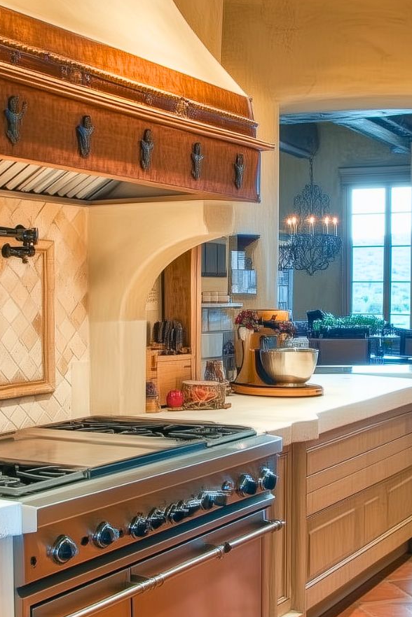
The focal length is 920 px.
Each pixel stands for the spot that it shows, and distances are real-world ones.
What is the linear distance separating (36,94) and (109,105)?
296mm

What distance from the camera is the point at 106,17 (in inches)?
104

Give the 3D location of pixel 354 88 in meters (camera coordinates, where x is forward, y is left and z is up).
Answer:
(5.51, -0.89, 1.33)

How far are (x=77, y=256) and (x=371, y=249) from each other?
9.91 meters

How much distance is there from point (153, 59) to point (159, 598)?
1600mm

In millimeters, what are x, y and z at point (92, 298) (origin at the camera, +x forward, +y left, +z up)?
(3628, 449, 40)

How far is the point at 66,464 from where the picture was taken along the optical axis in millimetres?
2617

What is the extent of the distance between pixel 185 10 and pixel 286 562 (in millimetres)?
2531

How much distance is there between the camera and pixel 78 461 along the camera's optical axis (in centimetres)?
268

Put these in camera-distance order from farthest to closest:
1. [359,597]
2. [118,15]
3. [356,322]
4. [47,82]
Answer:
1. [356,322]
2. [359,597]
3. [118,15]
4. [47,82]

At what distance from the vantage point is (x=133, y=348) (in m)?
3.66

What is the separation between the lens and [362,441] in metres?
4.10

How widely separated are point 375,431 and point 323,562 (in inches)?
29.2

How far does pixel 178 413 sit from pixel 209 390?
201 millimetres

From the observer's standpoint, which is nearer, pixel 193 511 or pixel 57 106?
pixel 57 106

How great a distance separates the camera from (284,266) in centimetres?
1242

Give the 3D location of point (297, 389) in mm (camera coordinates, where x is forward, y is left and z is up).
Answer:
(4249, -423, -378)

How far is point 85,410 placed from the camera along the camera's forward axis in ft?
11.9

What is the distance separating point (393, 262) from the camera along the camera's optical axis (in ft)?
42.1

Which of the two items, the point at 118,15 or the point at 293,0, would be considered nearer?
the point at 118,15

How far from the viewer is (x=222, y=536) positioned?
2989mm

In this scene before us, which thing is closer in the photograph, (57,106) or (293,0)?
(57,106)

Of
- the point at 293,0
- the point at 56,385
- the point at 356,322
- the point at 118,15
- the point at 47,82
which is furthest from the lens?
the point at 356,322
